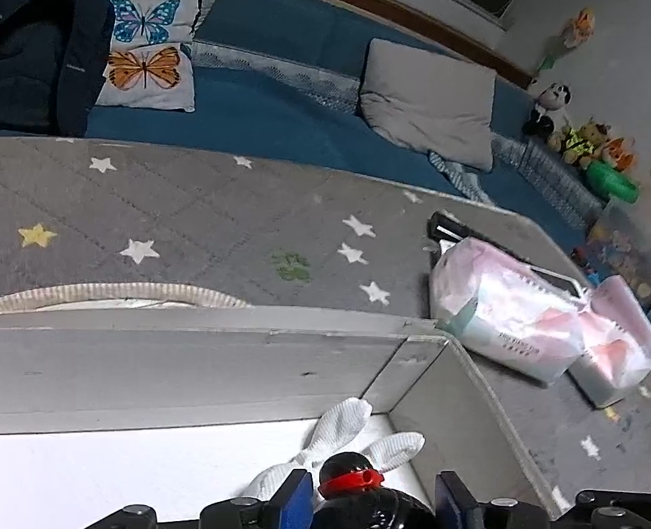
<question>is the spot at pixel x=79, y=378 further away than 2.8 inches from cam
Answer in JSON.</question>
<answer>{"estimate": true}</answer>
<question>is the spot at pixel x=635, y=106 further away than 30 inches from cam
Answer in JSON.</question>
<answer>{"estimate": true}</answer>
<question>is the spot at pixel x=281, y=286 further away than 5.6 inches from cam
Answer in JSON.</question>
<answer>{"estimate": true}</answer>
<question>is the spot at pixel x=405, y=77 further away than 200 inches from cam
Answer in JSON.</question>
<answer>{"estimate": false}</answer>
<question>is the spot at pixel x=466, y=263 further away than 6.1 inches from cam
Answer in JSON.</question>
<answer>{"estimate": true}</answer>
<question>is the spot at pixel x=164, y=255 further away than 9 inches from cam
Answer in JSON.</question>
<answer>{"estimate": true}</answer>
